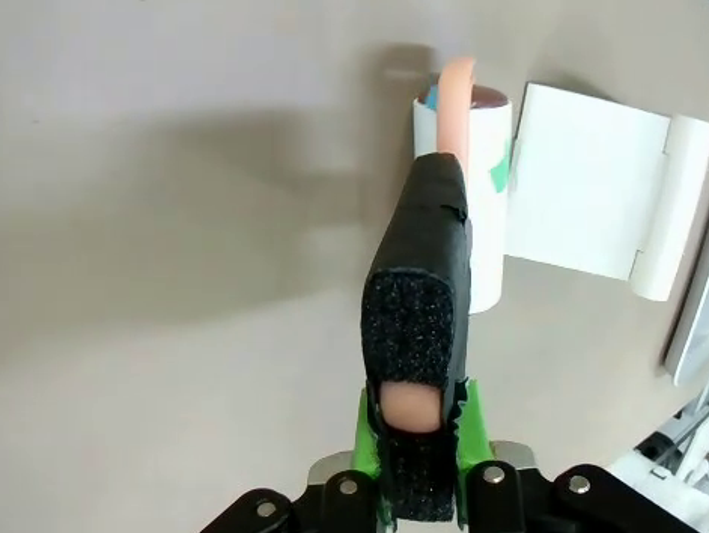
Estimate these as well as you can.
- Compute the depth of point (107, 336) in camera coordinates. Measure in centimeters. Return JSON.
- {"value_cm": 19.8}
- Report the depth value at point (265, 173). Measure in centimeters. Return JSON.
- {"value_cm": 21.5}
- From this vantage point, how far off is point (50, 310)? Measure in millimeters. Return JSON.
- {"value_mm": 180}
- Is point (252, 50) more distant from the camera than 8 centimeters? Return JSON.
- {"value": true}
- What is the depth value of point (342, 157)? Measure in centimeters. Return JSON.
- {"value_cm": 23.5}
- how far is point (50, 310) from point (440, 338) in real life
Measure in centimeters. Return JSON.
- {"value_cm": 15.0}
